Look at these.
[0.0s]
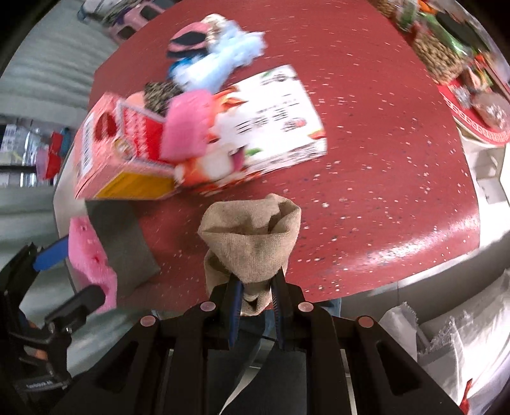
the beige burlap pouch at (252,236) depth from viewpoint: 0.104 metres
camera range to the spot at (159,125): 0.180 metres
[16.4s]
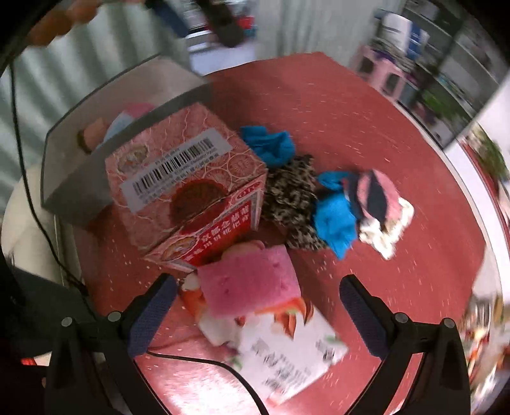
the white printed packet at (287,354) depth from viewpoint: 0.139 metres
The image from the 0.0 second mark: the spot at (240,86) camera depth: 0.163 metres
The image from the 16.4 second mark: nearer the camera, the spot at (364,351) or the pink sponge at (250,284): the pink sponge at (250,284)
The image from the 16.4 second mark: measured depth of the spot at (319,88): 0.352 metres
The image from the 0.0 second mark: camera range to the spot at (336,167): 0.205 metres
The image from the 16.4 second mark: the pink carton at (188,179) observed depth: 0.115 metres
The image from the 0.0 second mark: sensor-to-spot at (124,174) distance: 0.141 metres
